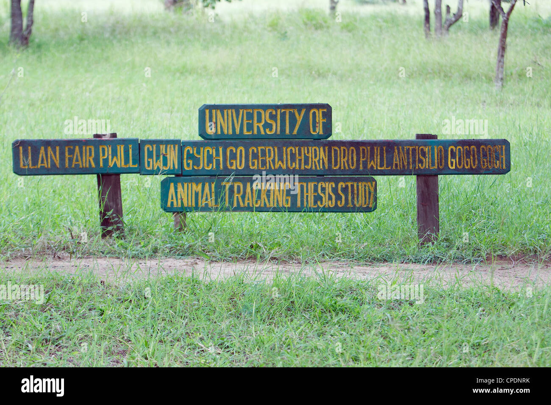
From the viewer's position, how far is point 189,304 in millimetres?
3541

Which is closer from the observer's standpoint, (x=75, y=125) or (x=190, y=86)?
(x=75, y=125)

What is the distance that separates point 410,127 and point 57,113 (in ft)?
21.4

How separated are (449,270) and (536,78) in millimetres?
10301

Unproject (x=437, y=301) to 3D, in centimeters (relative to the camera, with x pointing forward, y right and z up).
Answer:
(361, 117, -72)

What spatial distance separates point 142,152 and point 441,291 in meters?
2.97

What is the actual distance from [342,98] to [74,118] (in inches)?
210

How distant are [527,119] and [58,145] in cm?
768

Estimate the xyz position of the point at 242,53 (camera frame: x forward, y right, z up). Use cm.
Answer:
(1490, -98, 446)

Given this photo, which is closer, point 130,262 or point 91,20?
point 130,262

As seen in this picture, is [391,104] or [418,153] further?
[391,104]

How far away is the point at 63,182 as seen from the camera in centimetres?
652

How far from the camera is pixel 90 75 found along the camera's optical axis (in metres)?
13.1

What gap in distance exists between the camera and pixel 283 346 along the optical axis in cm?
309

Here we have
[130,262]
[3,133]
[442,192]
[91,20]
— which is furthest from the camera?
[91,20]

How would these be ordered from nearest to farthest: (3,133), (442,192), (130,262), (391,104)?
(130,262), (442,192), (3,133), (391,104)

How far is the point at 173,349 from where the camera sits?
10.0 ft

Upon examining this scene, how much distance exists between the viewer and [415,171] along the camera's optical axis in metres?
4.74

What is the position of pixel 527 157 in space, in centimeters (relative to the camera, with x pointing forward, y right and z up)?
(677, 342, 61)

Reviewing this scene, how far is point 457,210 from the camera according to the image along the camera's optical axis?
5.28 meters

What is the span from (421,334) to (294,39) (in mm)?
14626

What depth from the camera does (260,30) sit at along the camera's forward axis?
17.5m

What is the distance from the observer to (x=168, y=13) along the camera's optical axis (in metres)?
19.6
